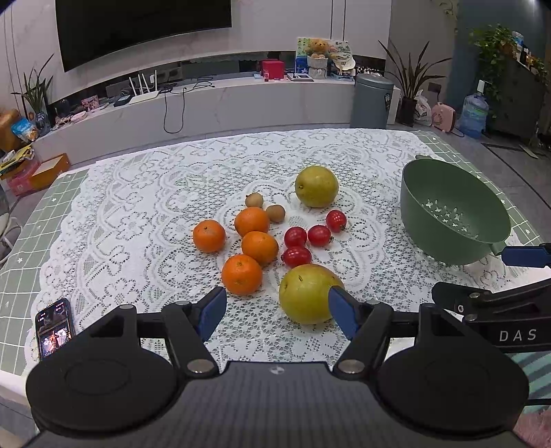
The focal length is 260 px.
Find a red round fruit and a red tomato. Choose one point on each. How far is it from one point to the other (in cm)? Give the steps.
Red round fruit: pixel (295, 237), depth ≈ 32.5 cm
Red tomato: pixel (293, 257), depth ≈ 30.3 cm
Offset in the image plane ≈ 2.4 cm
Depth offset = 32.5 − 30.3 = 2.2 cm
Total distance = √(offset in the image plane² + depth offset²) = √(2.4² + 2.2²) = 3.3 cm
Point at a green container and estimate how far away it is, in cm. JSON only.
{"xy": [456, 220], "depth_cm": 38.1}
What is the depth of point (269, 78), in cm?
146.2
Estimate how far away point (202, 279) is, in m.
0.307
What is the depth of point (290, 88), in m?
1.440
